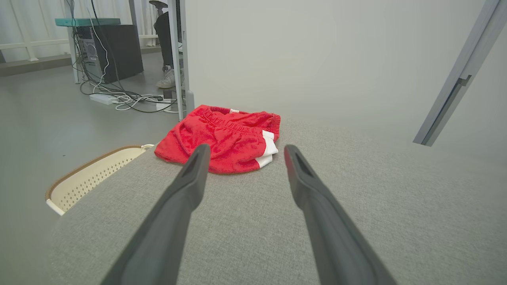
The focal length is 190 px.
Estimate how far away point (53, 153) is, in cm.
91.1
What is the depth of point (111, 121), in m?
1.211
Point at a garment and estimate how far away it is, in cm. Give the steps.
Location: (222, 142)
Endpoints: (166, 134), (275, 146)
Size in pixels = sqrt((275 - 166)^2 + (146 - 134)^2) = 110 px
Physical size: about 18.3 cm
Distance = focal length * physical size / size in pixels = 190 * 18.3 / 110 = 31.6 cm
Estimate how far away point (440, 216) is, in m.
0.237
